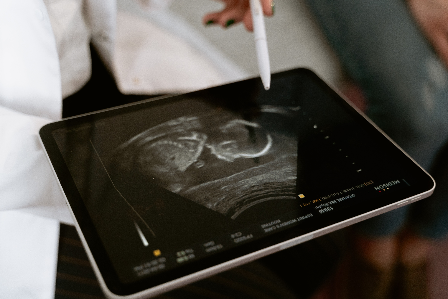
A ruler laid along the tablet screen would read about 21.8 centimetres.
